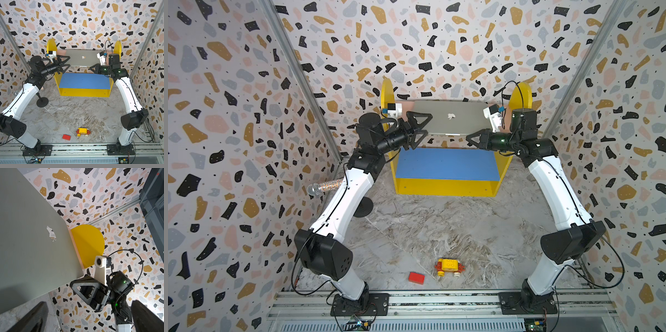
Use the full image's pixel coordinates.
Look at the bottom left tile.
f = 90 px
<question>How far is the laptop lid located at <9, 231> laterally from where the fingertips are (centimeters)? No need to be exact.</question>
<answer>9 left</answer>
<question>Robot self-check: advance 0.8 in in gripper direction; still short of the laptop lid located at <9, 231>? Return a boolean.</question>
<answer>true</answer>
